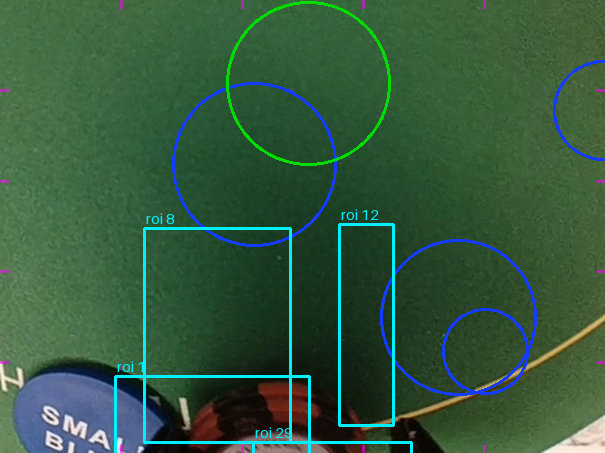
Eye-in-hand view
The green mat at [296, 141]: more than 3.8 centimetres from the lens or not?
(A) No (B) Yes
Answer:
B
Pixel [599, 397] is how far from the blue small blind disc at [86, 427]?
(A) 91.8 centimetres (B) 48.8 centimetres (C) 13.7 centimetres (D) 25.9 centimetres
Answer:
C
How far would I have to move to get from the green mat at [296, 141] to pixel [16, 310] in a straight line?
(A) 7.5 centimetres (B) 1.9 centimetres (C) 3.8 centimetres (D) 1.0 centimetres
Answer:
A
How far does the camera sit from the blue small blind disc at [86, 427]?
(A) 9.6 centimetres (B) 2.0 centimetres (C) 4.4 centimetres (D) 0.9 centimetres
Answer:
A
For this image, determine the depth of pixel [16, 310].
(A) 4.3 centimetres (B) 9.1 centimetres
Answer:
B
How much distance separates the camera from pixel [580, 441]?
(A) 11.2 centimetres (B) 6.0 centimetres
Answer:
A
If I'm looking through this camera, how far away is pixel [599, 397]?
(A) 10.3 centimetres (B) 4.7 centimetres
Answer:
A
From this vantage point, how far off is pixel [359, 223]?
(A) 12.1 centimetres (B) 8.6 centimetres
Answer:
B
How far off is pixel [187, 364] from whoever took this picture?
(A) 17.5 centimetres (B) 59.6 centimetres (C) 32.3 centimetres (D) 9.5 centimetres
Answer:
D
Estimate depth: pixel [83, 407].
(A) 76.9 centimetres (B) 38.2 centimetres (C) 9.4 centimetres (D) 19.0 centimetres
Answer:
C
